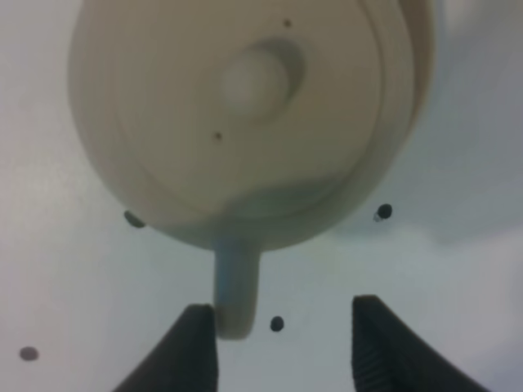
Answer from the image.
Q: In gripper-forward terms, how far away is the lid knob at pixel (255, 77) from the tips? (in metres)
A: approximately 0.064 metres
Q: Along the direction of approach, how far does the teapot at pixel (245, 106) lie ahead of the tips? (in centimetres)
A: approximately 6.4 centimetres
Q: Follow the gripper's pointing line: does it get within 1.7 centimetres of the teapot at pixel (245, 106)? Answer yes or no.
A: no
